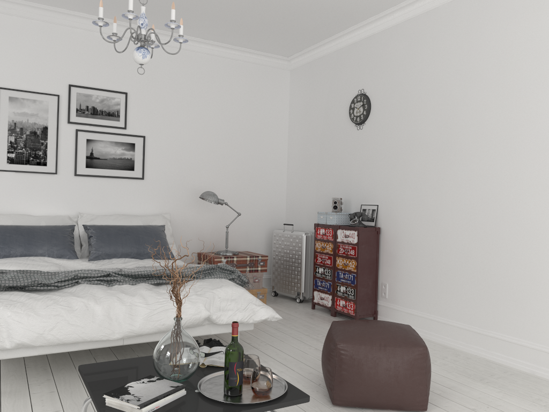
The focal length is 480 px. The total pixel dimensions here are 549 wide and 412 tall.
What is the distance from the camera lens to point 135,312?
9.83 ft

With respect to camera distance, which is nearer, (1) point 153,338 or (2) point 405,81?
(1) point 153,338

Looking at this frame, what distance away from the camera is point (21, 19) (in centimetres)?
469

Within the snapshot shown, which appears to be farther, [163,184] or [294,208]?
[294,208]

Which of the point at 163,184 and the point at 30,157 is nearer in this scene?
the point at 30,157

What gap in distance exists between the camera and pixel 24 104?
4.71m

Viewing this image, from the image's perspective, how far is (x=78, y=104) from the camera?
4951mm

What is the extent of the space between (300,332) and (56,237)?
238cm

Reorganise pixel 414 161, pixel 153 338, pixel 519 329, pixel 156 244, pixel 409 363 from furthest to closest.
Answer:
pixel 156 244 > pixel 414 161 > pixel 519 329 > pixel 153 338 > pixel 409 363

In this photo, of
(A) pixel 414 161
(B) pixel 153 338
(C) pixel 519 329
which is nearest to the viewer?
(B) pixel 153 338

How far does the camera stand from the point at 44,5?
4705mm

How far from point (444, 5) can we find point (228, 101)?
2.70 meters

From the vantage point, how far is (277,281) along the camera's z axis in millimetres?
5755

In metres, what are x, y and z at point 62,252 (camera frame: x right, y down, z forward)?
(-1.90, 0.42, 4.28)

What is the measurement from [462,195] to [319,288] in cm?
188

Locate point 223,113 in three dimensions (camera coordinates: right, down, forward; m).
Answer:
(-0.62, -1.12, 5.79)

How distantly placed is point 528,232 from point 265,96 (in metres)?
3.67

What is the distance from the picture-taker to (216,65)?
226 inches

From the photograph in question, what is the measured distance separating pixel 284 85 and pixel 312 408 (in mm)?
4479

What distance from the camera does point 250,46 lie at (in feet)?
18.8

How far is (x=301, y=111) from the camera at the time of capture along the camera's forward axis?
5986 millimetres

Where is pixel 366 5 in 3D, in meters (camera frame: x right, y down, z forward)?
(0.87, -1.89, 4.48)

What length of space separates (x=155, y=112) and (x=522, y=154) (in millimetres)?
3750
